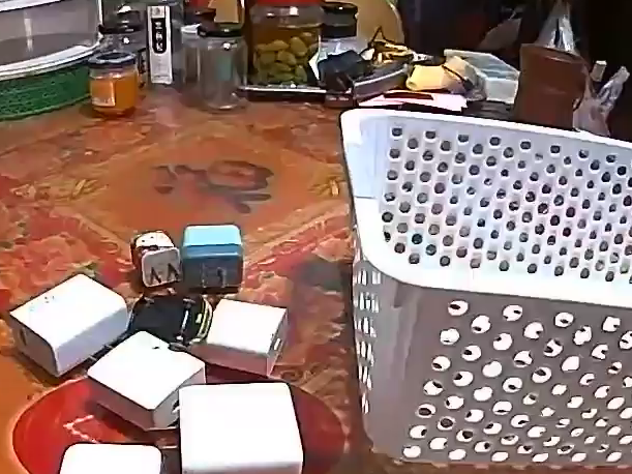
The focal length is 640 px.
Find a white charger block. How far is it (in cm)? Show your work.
Pixel: (140, 377)
Edge pixels: (122, 418), (166, 342)
Span in the image = √((166 - 122)² + (418 - 342)²) = 88 px
Real span ≈ 5.0 cm
Depth = focal length · real span / span in the image = 640 · 5.0 / 88 = 36.4 cm
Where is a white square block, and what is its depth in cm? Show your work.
Pixel: (238, 433)
Edge pixels: (180, 442), (299, 433)
Span in the image = √((299 - 180)² + (442 - 433)²) = 119 px
Real span ≈ 5.7 cm
Depth = focal length · real span / span in the image = 640 · 5.7 / 119 = 30.7 cm
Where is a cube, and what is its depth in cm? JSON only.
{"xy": [209, 245], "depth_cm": 44.6}
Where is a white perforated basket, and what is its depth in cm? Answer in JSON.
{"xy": [565, 297], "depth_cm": 22.5}
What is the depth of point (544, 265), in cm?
42.9
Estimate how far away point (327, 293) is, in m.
0.452
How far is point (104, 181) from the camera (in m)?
0.607
